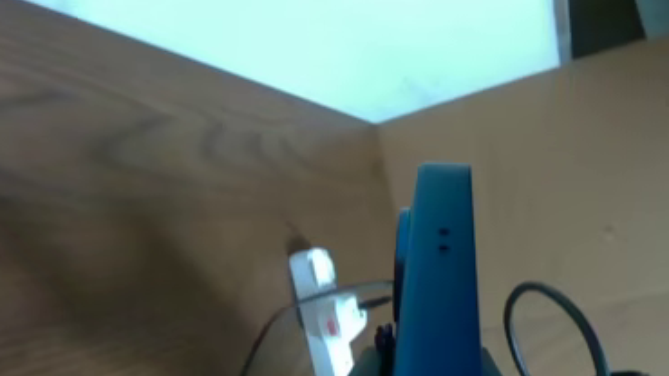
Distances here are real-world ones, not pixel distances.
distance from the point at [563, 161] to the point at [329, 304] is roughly 0.51 metres
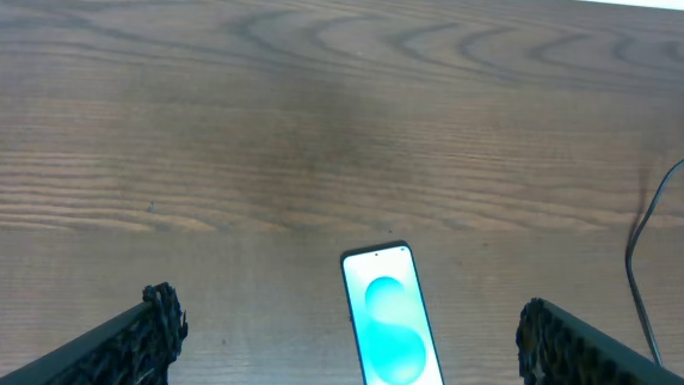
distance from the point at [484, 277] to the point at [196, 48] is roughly 0.42 metres
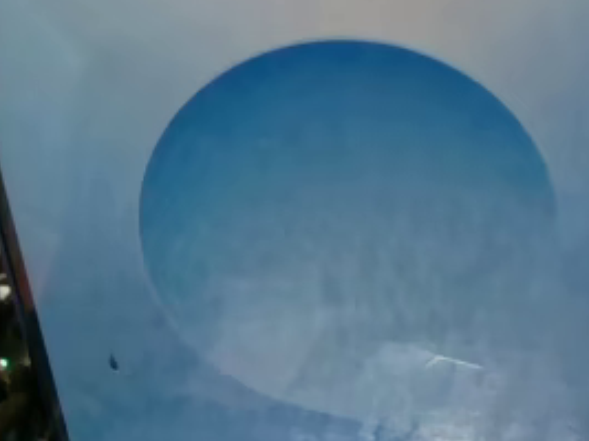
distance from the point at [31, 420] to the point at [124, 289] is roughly 0.02 metres
